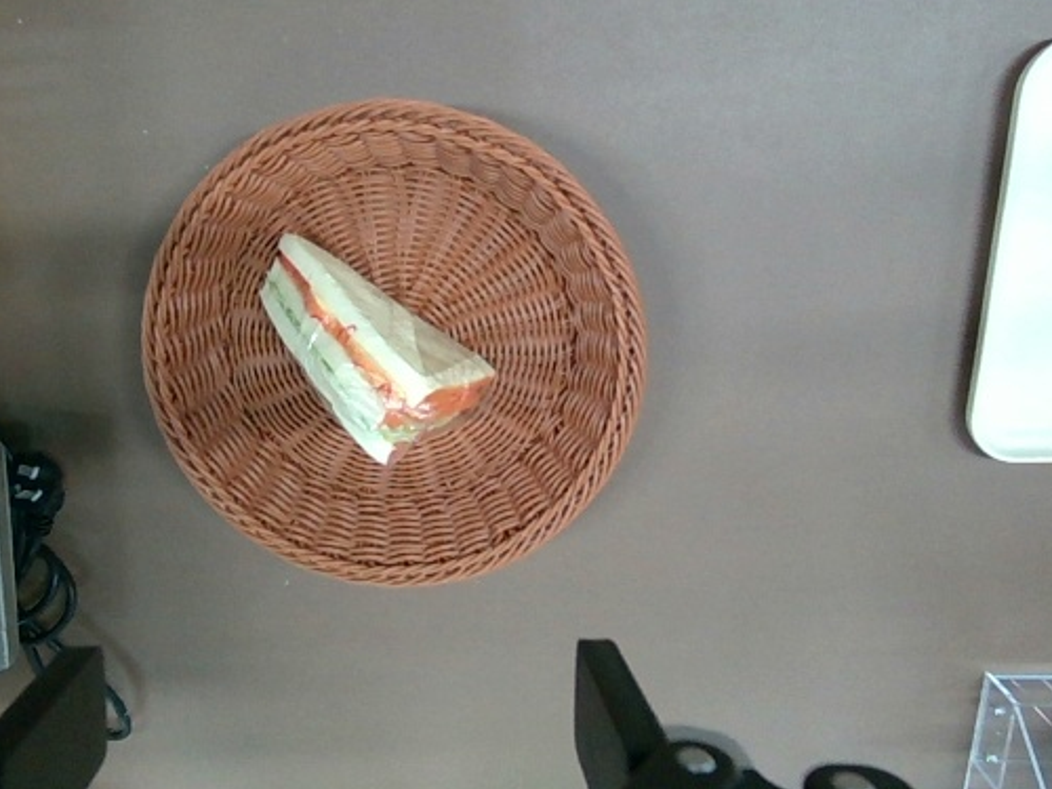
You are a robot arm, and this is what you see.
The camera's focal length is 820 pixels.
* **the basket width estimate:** 28.9 cm
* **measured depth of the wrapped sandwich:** 42.3 cm
